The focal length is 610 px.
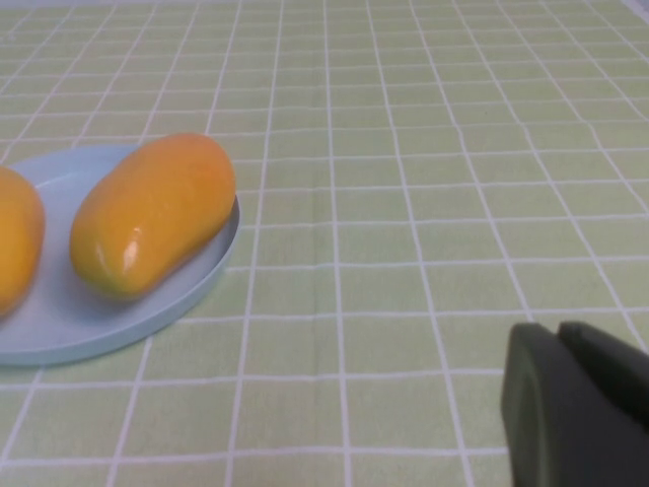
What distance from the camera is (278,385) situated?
0.927 ft

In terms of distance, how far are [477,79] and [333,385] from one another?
0.347 m

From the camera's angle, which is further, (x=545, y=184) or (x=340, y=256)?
(x=545, y=184)

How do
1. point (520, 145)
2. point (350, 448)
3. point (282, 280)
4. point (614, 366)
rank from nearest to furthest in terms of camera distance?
point (614, 366), point (350, 448), point (282, 280), point (520, 145)

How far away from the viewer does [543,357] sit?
0.099 metres

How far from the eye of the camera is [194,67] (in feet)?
1.817

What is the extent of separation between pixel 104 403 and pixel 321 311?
113 millimetres

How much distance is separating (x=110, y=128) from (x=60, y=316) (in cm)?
20.1

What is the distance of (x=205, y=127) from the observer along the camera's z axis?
18.50 inches

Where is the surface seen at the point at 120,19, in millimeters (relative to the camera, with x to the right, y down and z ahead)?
(-206, -243, 649)

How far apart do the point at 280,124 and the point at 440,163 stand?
12.9cm

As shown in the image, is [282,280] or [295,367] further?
[282,280]

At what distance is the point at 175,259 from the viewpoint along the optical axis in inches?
12.24

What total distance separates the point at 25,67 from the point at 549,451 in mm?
596

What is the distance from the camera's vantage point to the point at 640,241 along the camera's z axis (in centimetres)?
35.7

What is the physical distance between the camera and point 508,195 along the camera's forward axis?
39.4cm

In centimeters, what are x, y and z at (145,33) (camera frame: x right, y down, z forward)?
(-17.1, -21.7, 61.7)

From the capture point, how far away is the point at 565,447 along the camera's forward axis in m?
0.073

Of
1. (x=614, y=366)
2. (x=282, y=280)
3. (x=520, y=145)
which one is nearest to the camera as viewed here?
(x=614, y=366)

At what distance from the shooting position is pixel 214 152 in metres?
0.351

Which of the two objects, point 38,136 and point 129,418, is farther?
point 38,136

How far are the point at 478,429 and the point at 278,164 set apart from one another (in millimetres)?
235

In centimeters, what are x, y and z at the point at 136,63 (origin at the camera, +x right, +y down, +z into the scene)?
(-16.4, -17.1, 56.2)
